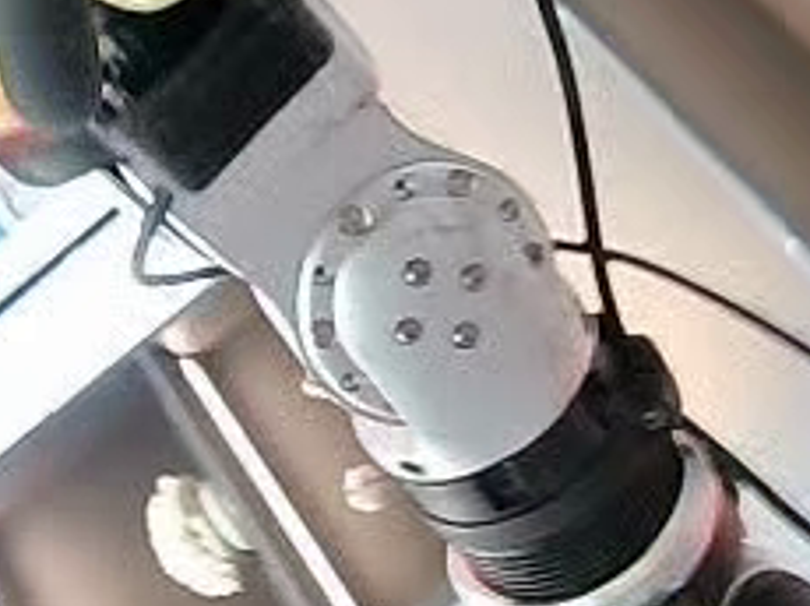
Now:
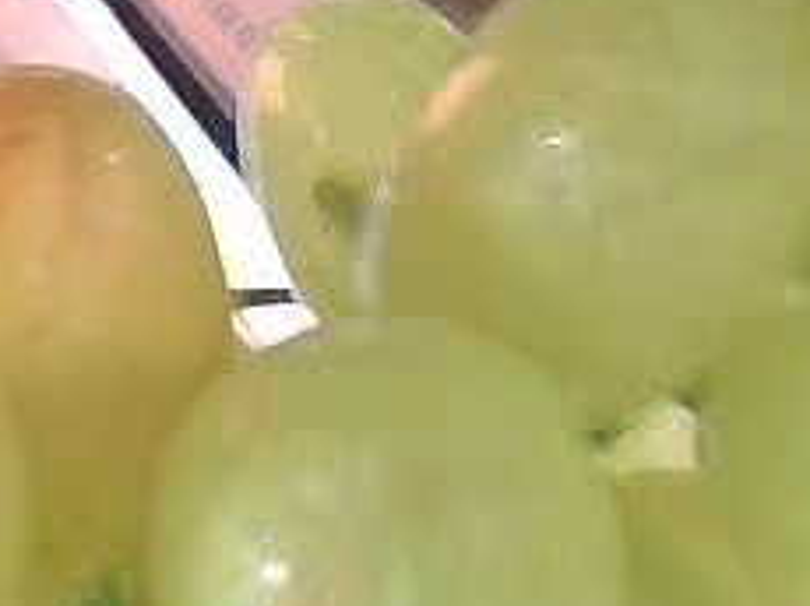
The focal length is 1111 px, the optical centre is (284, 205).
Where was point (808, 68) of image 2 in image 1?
out of view
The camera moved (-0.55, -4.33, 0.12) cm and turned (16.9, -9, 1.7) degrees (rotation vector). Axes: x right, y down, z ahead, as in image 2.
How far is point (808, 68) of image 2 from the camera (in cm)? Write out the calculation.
Match in image 1: out of view, so can't triangulate
Depth ≈ 6.9 cm
